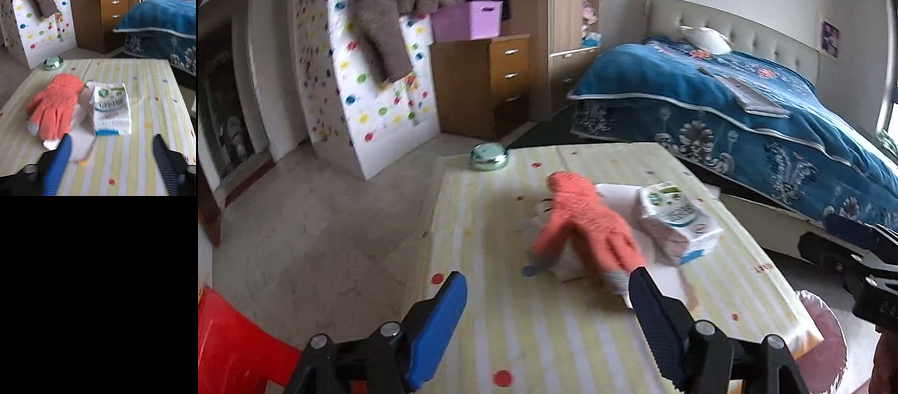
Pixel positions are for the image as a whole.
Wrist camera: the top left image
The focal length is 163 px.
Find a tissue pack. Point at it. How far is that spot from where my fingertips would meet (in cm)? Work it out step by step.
Where the fingertips would meet: pixel (113, 141), depth ≈ 12.9 cm
Tissue pack: pixel (112, 113), depth ≈ 27.3 cm
Ahead = object depth - fingertip depth = 27.3 - 12.9 = 14.4 cm
Right of the fingertips ≈ 0.0 cm
Down from the fingertips ≈ -0.9 cm
Straight-line distance = √(ahead² + right² + down²) = √(14.4² + 0.0² + (-0.9)²) = 14.4 cm
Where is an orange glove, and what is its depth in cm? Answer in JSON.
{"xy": [57, 107], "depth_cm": 28.1}
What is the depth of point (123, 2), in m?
1.39
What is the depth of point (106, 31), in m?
1.43
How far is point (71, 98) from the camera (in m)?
0.32
